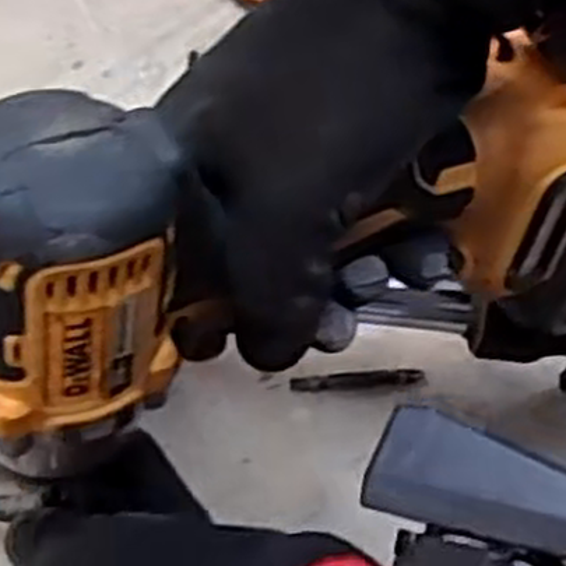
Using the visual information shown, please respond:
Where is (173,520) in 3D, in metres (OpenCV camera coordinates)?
(-0.032, 0.068, 0.324)

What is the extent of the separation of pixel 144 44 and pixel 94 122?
36.4cm

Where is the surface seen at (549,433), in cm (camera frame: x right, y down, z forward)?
(12.1, 6.8, 51.1)

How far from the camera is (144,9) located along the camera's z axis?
637 mm

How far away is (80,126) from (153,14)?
0.386 m

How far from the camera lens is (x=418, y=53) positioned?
0.282m

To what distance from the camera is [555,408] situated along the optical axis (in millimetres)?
522

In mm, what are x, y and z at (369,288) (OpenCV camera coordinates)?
(26, 1, 340)

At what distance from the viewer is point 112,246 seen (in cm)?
25.9

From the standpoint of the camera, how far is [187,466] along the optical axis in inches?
19.62

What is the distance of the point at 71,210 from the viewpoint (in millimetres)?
255

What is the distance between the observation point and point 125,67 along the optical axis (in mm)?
614

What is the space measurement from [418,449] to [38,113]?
128mm

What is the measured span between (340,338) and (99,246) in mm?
111

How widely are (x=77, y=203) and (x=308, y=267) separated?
67mm

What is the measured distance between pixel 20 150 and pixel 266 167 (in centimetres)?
6.2

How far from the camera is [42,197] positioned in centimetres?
25.5

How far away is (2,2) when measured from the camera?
2.106ft
